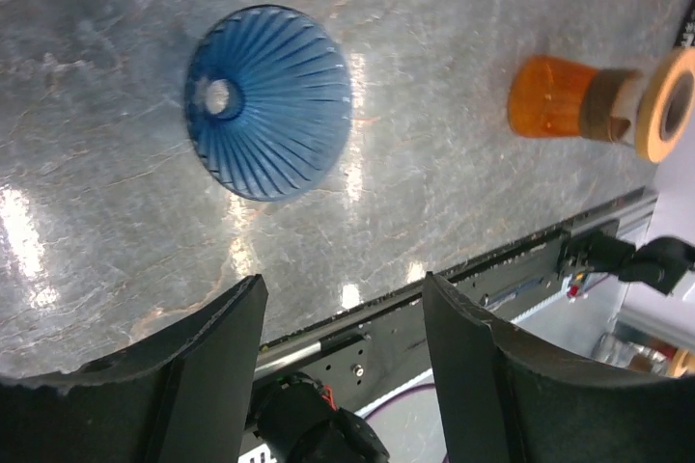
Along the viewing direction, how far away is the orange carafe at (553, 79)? 427 mm.
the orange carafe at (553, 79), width 74 mm.
